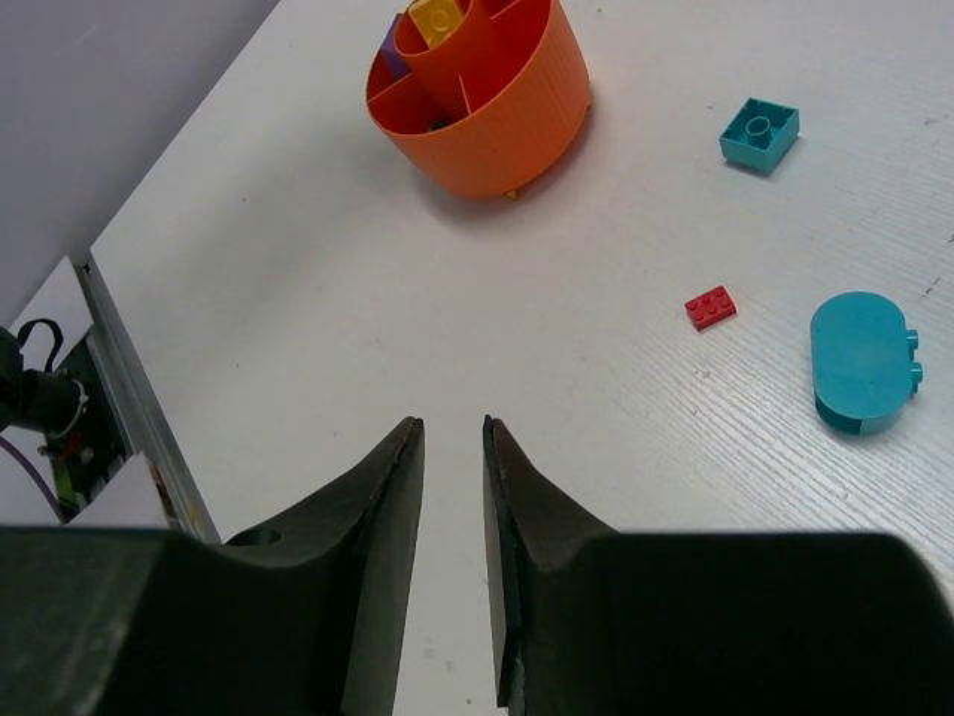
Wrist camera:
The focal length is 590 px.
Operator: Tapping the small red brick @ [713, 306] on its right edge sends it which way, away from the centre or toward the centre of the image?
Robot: toward the centre
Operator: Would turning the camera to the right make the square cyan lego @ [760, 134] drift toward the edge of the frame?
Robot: no
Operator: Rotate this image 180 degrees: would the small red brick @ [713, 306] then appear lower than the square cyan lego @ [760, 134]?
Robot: no
